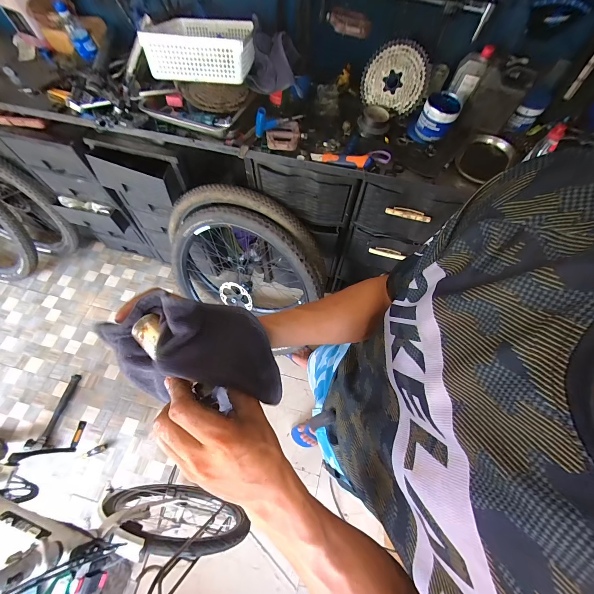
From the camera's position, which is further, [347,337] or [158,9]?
[158,9]

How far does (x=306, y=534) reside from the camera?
260mm

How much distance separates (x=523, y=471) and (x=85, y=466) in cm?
159.9

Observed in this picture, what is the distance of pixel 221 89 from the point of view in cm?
77.5

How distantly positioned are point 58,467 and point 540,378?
5.811 ft

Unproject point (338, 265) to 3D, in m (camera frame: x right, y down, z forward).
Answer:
(0.196, -0.150, 1.340)

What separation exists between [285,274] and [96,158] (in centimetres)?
81.8

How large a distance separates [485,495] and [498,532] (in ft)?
0.06

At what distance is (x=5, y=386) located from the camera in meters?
1.36

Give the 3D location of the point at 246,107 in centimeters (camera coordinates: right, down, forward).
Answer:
(-14.8, -55.5, 82.5)

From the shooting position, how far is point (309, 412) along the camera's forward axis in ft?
4.37

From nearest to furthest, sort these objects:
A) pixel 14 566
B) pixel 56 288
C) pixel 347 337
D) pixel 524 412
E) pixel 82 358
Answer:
pixel 524 412 → pixel 347 337 → pixel 14 566 → pixel 82 358 → pixel 56 288

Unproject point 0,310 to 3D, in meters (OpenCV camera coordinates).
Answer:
(-1.592, 0.072, 1.515)

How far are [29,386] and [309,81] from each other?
180.9 cm

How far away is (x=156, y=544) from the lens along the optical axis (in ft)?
2.47

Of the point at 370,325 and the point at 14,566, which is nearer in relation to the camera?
the point at 370,325

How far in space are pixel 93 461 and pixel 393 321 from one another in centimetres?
151.5

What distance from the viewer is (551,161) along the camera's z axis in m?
0.21

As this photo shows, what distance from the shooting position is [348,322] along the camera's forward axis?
0.42 meters

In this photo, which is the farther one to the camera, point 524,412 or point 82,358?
point 82,358

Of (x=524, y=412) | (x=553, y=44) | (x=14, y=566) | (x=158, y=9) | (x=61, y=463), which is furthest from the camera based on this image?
(x=61, y=463)

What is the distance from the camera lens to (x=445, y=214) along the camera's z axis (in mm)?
880

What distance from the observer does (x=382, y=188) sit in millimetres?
861
